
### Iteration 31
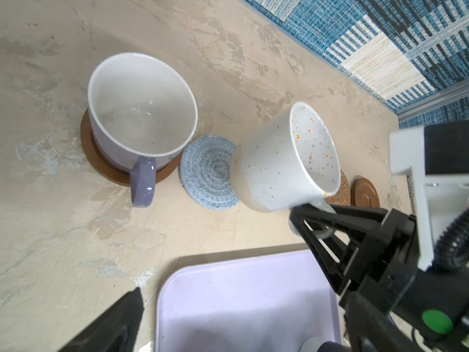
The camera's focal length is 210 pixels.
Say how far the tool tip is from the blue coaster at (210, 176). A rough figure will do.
0.22 meters


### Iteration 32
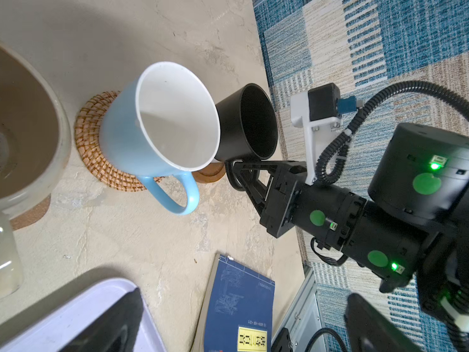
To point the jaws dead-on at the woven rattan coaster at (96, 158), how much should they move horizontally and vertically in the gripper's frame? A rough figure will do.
0.15 meters left and 0.01 meters up

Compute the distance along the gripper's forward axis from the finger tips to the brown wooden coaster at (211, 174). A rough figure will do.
0.25 meters

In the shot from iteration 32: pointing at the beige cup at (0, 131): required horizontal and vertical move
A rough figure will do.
0.18 meters left and 0.05 meters up


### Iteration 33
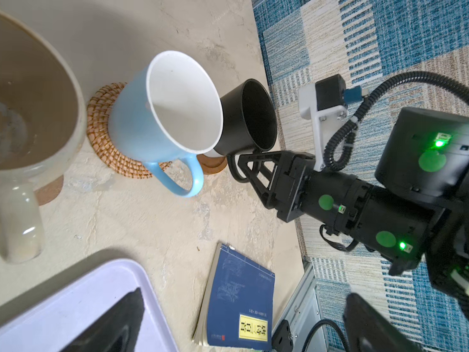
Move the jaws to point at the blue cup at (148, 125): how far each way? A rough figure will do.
0.07 meters left and 0.05 meters up

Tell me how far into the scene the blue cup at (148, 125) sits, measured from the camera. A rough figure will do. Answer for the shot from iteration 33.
0.17 meters

